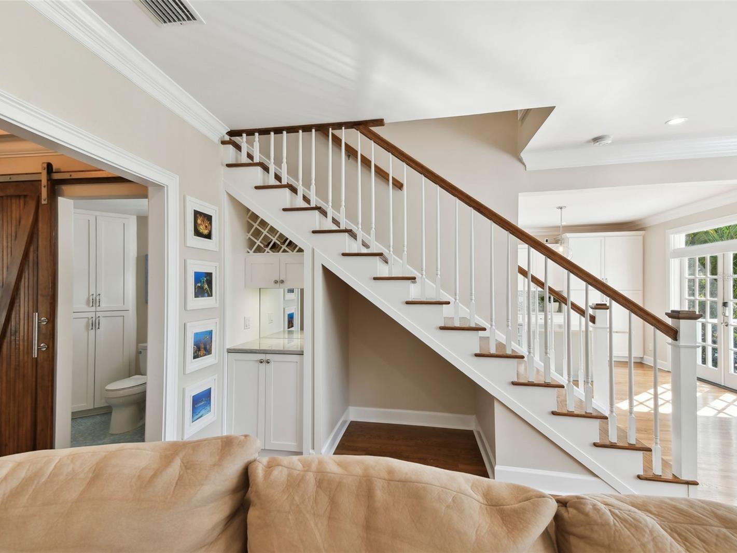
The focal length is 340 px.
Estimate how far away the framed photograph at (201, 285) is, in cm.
240.2
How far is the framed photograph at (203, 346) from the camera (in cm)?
240.0
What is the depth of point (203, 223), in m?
2.432
